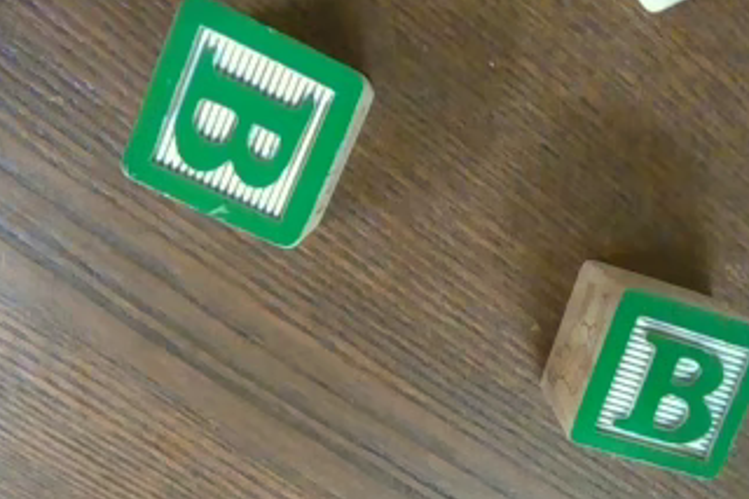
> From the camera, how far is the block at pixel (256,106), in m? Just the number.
0.118
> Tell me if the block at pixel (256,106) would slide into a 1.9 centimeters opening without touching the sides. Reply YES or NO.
NO
